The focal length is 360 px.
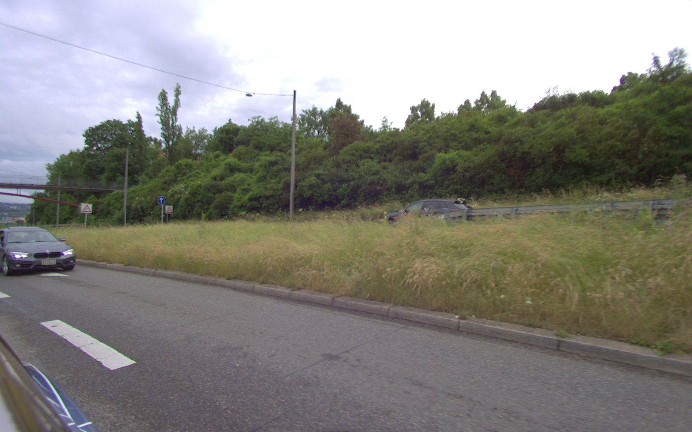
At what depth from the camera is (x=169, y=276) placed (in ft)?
32.1

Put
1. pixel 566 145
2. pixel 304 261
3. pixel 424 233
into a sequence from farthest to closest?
pixel 566 145 > pixel 304 261 > pixel 424 233

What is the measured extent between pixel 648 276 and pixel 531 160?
18.1m

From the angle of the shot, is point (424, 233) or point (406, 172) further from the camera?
point (406, 172)

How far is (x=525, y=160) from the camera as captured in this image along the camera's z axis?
21383 mm

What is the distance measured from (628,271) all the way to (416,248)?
11.8ft

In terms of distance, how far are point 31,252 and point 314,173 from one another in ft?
67.8

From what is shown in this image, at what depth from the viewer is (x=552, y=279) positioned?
16.9 ft

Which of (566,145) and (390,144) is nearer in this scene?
(566,145)

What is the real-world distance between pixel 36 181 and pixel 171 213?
2670 cm

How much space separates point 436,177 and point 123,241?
62.6 feet

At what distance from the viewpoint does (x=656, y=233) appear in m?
5.49

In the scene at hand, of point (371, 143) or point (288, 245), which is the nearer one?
point (288, 245)

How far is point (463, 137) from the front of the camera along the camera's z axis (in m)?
27.4

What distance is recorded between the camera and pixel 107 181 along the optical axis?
68.7 metres

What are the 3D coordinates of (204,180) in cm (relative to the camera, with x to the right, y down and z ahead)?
(-1675, -409, 4416)

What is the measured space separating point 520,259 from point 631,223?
7.29ft

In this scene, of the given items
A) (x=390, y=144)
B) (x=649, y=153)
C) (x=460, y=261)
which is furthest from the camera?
(x=390, y=144)

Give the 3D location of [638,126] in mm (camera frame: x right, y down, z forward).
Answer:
(15116, -4348, 18242)

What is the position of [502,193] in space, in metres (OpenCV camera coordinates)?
(10.14, -1.32, 22.57)

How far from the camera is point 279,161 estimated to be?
126 ft

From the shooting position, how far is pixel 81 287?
8747 mm

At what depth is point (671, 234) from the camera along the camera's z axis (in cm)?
548
